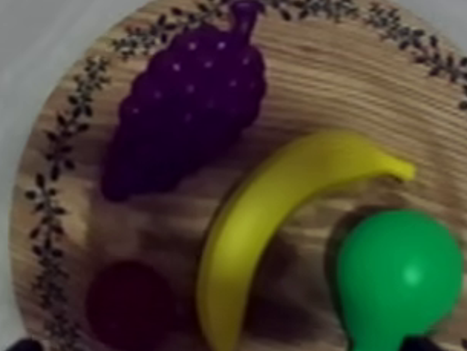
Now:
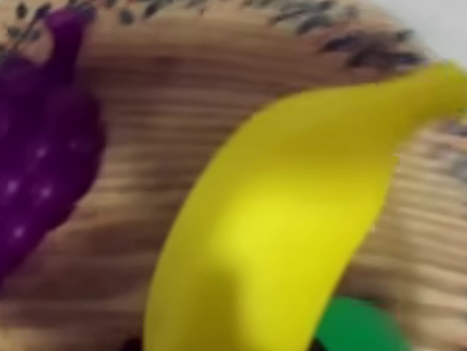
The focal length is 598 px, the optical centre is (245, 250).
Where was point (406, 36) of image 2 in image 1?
[465, 61]
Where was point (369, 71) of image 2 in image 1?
[441, 80]
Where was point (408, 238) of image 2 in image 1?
[456, 193]
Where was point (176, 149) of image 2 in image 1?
[308, 108]
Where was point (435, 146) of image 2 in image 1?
out of view
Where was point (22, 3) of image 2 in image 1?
out of view
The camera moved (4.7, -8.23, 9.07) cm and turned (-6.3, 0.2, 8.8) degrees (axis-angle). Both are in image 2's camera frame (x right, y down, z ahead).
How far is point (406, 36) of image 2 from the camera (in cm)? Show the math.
Same point in image 1: (465, 61)
Lens distortion: too large to triangulate
Estimated depth ≈ 22.1 cm
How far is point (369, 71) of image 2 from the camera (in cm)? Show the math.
Same point in image 1: (441, 80)
Lens distortion: too large to triangulate
Estimated depth ≈ 22.4 cm
